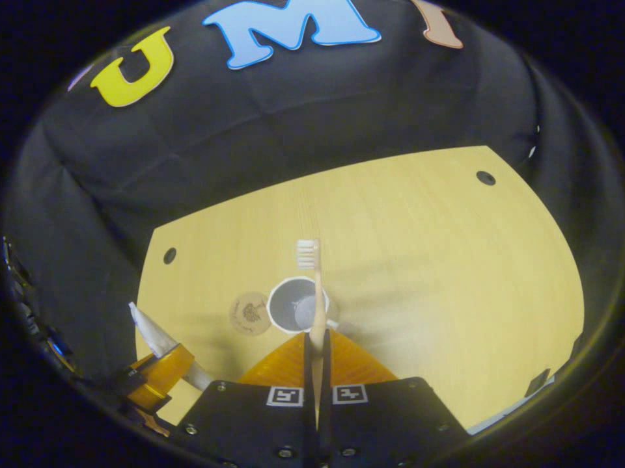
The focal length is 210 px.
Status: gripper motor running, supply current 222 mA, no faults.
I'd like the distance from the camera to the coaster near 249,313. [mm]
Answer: 331 mm
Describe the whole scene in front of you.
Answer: A light wooden table stands in front of black fabric, with large colourful letters on the fabric above it. On the table are a white mug and a round brown coaster. A toothbrush is held between the gripper's fingers in the foreground.
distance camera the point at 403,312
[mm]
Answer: 280 mm
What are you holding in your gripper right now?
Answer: I am holding a toothbrush with a light-coloured handle and white bristles.
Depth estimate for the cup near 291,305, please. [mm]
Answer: 298 mm
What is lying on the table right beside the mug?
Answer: A round brown coaster is next to the mug.
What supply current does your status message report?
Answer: The reported supply current is 222 mA.
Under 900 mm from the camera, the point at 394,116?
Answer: yes
